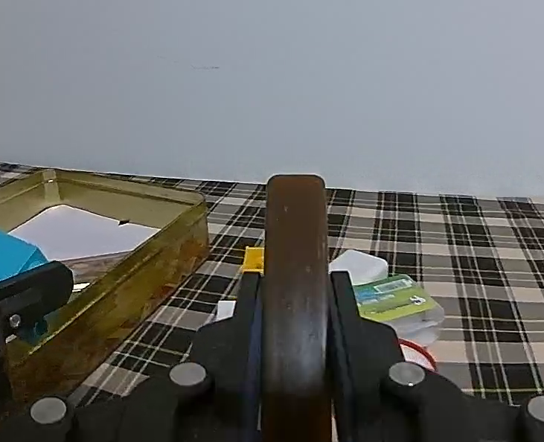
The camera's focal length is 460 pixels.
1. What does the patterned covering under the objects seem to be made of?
Woven fabric
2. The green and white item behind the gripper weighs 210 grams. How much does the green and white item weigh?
210 grams
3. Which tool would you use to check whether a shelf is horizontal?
A spirit level
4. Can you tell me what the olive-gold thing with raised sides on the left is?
It is an open box or tray with a white area inside it.
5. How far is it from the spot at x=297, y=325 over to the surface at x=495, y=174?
Approximately 454mm
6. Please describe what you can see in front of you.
A dark brown upright piece stands between my black gripper fingers, above a surface covered in a plaid pattern. An open-topped container is on the left, and several small colourful items lie behind the gripper. A plain pale wall fills the background.
